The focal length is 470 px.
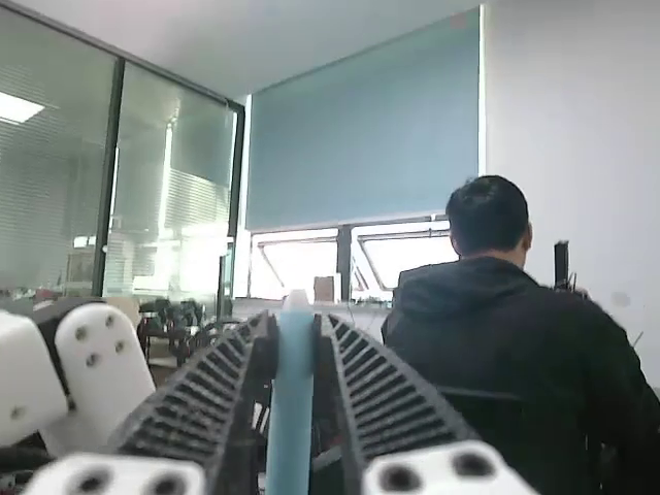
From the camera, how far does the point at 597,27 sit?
209.1 centimetres

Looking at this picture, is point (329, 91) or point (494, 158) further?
point (329, 91)

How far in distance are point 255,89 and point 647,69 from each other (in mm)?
2556

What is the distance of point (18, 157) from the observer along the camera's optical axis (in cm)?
280.5

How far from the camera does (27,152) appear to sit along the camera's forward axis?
284.0 cm

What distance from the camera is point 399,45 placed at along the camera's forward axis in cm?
282.4

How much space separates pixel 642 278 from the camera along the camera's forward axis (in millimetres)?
1882

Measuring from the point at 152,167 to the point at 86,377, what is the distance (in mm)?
3421

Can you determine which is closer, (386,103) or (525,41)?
(525,41)

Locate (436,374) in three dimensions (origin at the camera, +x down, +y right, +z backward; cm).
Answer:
(22.5, 19.2, -79.5)

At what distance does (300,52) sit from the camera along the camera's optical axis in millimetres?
3074

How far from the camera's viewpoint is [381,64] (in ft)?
9.504

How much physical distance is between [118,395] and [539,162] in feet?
7.678

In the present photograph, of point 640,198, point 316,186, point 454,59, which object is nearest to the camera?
point 640,198

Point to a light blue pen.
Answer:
(292,392)

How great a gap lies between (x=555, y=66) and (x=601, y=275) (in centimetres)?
99.0

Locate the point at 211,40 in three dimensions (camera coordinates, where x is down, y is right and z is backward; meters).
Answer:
(-1.296, -0.717, -3.040)

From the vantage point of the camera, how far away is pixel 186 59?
10.739ft
